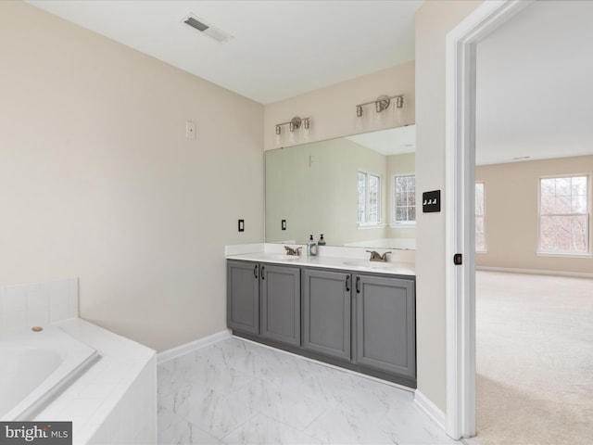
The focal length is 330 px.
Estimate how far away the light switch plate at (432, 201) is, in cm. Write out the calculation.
Opposite edges: (431, 190), (431, 213)
Actual size ≈ 12.8 cm
Apparent size = 213 - 190 = 23 px
Distance = focal length * actual size / apparent size = 330 * 12.8 / 23 = 183.7 cm
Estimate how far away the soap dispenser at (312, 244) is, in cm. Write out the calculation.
Opposite edges: (312, 234), (312, 256)
Actual size ≈ 21.3 cm
Apparent size = 256 - 234 = 22 px
Distance = focal length * actual size / apparent size = 330 * 21.3 / 22 = 319.5 cm
